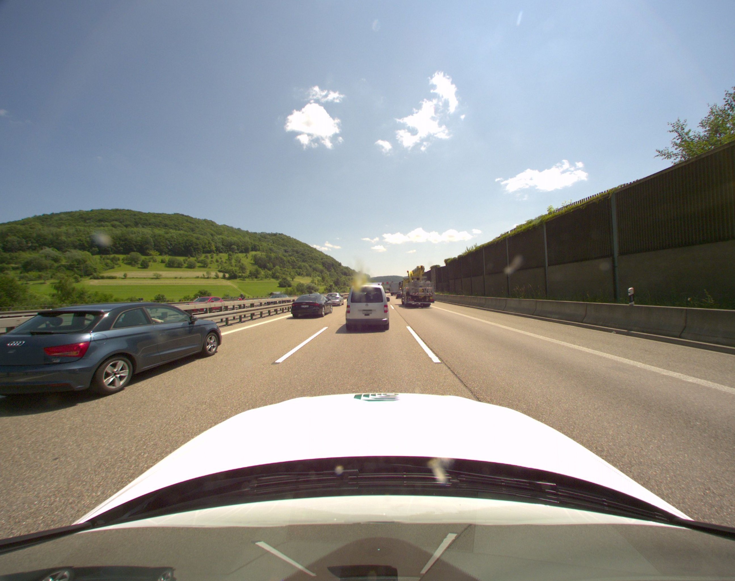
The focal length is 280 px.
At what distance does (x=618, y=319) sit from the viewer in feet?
31.3

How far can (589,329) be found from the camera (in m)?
10.1

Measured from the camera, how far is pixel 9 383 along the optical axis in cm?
336

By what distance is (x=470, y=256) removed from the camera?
102 feet

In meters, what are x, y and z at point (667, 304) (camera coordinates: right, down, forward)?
(9.95, 0.51, 9.26)

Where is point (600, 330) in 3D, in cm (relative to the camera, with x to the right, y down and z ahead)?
(821, 146, 990)

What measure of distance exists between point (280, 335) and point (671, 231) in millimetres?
14221

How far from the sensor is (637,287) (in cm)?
1093

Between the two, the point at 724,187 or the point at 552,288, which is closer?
the point at 724,187

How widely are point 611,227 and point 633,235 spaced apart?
1202 millimetres

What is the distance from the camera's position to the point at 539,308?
1430 cm

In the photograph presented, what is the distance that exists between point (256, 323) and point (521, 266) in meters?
18.0

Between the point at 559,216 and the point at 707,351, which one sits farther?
the point at 559,216

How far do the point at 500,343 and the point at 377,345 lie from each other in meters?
3.46

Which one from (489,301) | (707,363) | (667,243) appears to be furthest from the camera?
(489,301)

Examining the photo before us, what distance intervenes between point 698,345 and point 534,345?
3837 millimetres

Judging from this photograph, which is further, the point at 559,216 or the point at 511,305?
the point at 511,305

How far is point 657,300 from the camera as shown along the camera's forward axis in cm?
1002

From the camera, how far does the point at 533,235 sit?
59.4 feet

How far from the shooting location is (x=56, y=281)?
55003 millimetres

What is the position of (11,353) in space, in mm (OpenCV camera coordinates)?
(-4605, 806, 3502)

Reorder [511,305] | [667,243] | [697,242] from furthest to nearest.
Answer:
[511,305] → [667,243] → [697,242]

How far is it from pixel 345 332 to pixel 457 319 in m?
6.55
